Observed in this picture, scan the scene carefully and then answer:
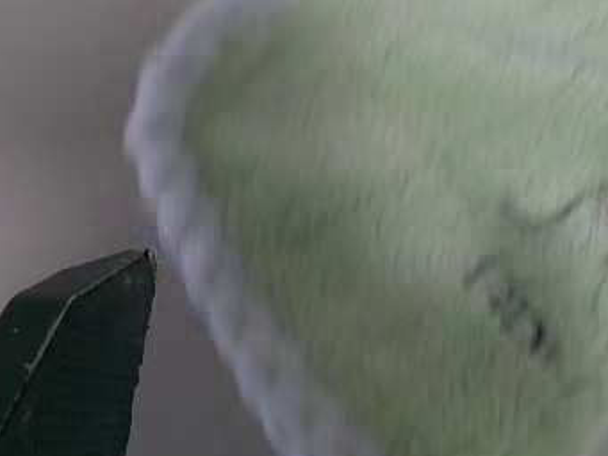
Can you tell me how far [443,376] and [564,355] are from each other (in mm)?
24

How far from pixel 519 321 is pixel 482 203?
0.075ft

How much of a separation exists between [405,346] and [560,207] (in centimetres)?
4.4

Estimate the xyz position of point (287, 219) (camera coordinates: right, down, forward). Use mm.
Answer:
(-3, -1, 122)

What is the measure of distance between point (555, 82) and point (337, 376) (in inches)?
3.08

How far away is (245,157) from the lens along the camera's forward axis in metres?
0.124

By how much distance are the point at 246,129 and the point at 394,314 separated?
4.2 centimetres

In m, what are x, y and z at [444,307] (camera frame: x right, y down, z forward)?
(0.025, 0.014, 0.123)

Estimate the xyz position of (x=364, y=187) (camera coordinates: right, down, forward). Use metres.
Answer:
(0.011, -0.007, 0.126)

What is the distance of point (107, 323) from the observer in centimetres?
8.6

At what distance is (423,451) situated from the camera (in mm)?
111

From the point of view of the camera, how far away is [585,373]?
123 millimetres

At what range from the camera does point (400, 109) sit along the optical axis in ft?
0.439

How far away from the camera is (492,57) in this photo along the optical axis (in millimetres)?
143

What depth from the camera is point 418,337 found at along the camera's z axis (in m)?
0.119

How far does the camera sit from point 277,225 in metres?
0.121

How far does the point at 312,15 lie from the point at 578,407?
0.089 meters

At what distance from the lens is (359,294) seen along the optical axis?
0.120m
